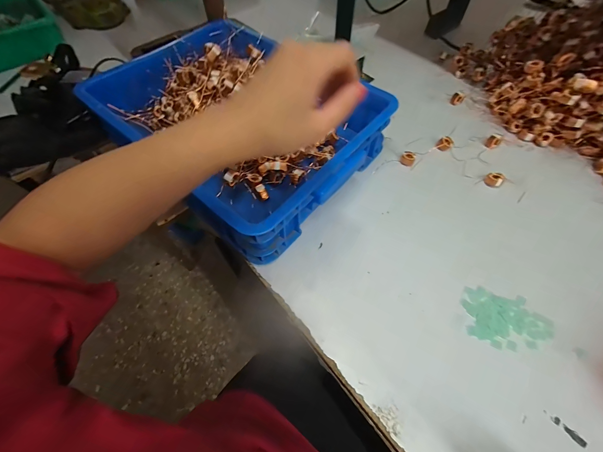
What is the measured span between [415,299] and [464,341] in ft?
0.230

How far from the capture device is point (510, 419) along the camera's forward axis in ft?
0.961

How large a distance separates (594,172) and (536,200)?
14.0 centimetres

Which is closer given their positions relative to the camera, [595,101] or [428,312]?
[428,312]

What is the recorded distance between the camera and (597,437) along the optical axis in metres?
0.281

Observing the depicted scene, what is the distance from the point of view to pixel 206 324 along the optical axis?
1017 mm

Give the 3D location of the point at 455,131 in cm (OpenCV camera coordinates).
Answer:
(29.8, -18.4, 51.8)

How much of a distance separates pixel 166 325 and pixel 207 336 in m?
0.168

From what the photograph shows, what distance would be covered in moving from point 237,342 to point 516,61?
3.626 feet

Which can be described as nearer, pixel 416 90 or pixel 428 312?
pixel 428 312

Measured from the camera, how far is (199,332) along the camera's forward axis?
100.2cm

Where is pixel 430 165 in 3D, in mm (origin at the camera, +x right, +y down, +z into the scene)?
(223, -104, 463)

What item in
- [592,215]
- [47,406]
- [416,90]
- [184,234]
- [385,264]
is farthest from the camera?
[184,234]

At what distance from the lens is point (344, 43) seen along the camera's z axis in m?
0.494

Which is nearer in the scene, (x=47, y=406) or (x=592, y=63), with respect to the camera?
(x=47, y=406)

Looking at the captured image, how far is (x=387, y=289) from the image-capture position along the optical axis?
1.187 ft

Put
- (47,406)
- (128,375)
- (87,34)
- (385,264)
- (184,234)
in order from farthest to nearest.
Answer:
1. (184,234)
2. (128,375)
3. (87,34)
4. (385,264)
5. (47,406)

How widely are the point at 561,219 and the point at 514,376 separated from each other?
10.39 inches

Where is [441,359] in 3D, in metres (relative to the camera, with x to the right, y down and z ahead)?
(0.167, 0.159, 0.322)

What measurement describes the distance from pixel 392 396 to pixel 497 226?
11.87 inches

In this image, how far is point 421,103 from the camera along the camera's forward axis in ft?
1.831

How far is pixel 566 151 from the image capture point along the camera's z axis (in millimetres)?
481

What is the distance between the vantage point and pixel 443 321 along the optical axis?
341mm
